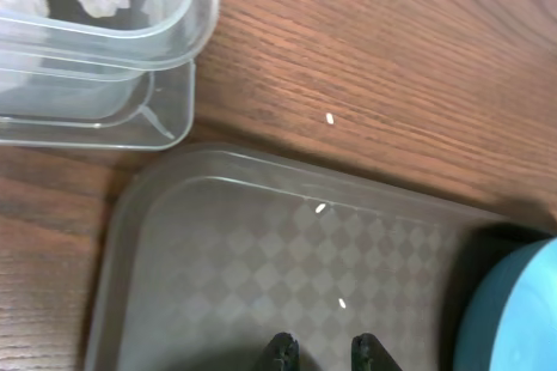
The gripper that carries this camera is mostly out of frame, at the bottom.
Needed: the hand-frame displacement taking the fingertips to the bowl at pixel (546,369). Right: 8 inches, down: 8 inches, forward: 7 inches
